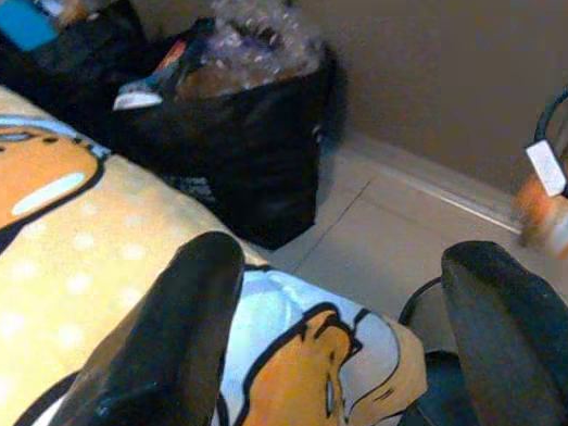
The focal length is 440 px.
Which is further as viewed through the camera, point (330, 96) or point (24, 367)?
point (330, 96)

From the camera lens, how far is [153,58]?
934 millimetres

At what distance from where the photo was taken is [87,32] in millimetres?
936

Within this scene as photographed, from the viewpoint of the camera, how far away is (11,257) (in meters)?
0.23

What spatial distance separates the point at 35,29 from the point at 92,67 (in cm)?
15.7

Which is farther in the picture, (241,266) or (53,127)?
(53,127)

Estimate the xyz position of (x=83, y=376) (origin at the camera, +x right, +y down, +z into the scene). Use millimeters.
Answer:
(-29, 24, 66)

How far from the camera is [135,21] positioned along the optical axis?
1019 mm

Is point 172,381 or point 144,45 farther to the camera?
point 144,45

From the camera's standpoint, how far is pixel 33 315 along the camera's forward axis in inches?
8.25

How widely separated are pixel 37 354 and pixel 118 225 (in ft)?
0.27

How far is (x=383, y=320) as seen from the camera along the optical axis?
362 millimetres

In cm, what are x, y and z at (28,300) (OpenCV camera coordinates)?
(-12.1, 4.1, 21.5)

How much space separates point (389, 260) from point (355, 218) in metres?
0.12

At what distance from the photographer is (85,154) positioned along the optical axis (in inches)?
12.56

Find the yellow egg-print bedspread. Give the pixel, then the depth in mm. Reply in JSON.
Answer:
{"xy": [30, 274], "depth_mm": 227}

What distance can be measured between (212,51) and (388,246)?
19.93 inches

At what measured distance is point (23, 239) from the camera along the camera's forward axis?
0.798 ft
